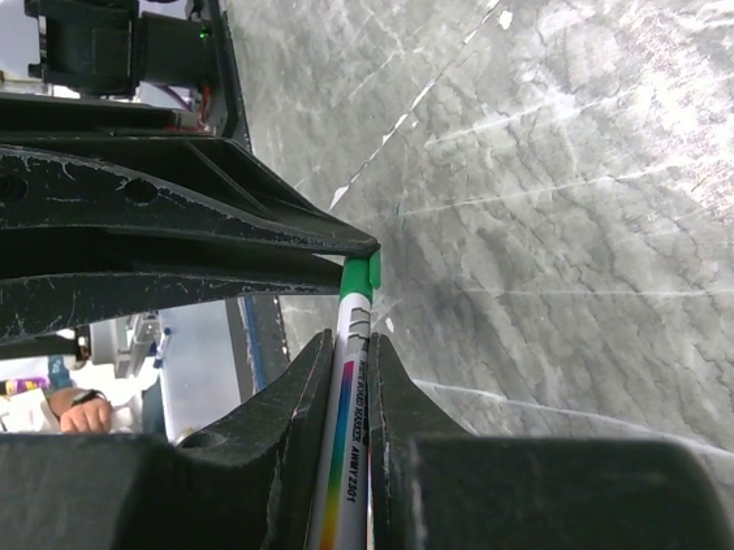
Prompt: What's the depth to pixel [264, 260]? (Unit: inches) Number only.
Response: 7.4

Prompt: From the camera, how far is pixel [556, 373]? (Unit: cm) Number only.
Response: 17.1

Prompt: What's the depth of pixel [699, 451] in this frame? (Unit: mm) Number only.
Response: 132

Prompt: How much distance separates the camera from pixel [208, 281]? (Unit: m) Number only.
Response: 0.173

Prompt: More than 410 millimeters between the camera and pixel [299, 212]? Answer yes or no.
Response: No

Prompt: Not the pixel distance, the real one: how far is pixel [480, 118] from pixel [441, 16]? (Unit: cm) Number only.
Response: 5.4

